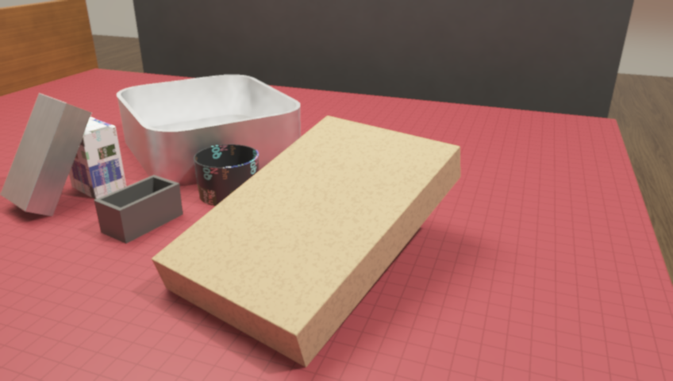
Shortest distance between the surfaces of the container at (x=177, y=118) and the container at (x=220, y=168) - 9 millimeters
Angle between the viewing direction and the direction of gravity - 65 deg
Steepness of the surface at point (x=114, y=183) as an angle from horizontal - 90 deg
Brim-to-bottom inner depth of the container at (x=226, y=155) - 44 millimeters
